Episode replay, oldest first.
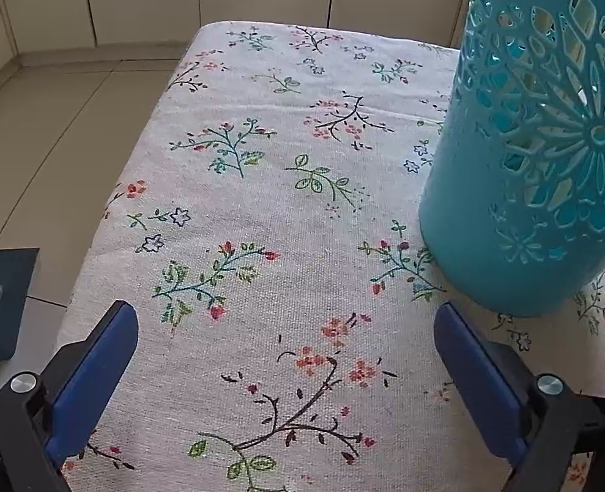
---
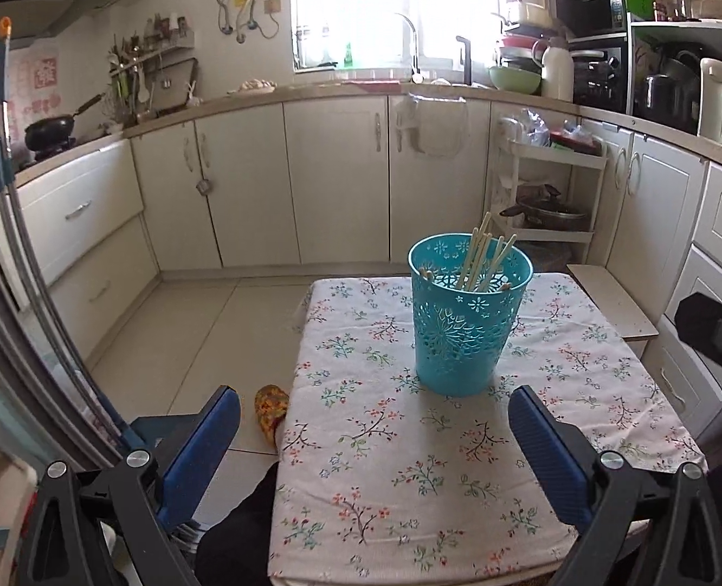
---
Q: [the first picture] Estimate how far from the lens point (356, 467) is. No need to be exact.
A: 0.11m.
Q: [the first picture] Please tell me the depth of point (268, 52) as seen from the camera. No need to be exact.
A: 0.25m.
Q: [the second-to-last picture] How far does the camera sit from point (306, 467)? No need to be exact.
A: 0.11m.
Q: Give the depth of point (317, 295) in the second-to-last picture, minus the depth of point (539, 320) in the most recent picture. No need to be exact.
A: -0.32m.
